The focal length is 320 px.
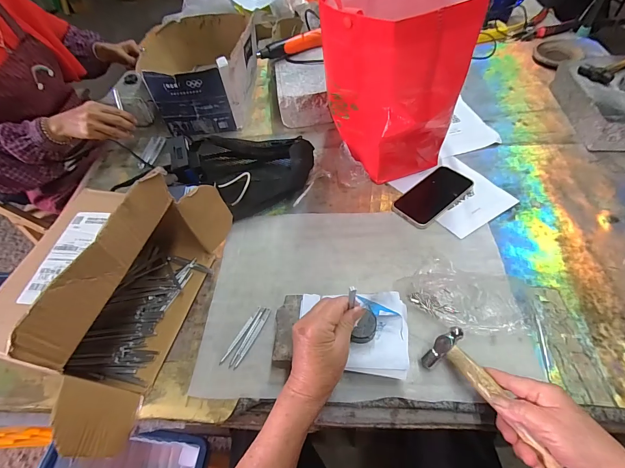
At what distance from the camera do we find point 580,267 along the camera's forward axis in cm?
46.4

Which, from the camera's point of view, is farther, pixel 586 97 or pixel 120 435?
pixel 586 97

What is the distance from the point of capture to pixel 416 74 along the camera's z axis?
1.442 feet

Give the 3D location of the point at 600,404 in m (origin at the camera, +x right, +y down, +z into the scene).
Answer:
(0.332, 0.196, 0.366)

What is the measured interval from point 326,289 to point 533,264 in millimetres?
314

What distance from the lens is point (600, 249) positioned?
47.8 centimetres

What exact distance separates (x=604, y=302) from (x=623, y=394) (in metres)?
0.12

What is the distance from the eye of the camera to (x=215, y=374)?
421 millimetres

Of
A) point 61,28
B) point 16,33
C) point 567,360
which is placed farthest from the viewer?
point 61,28

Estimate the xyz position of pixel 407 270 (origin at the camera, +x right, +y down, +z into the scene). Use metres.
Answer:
(0.146, 0.056, 0.489)

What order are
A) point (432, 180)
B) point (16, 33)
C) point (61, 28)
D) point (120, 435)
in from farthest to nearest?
point (61, 28), point (16, 33), point (432, 180), point (120, 435)

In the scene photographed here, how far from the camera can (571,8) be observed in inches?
59.72

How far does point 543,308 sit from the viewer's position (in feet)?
1.43

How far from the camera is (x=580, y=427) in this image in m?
0.28

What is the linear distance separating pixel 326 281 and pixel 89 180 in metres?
0.55

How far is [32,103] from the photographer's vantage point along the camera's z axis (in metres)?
0.75

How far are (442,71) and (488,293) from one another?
0.32m

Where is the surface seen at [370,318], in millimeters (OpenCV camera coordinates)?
(70, 103, 389)

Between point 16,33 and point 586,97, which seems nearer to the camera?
point 586,97

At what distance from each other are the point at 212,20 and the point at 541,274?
865mm

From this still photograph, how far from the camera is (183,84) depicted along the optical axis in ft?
2.10

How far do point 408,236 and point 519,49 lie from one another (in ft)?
2.24
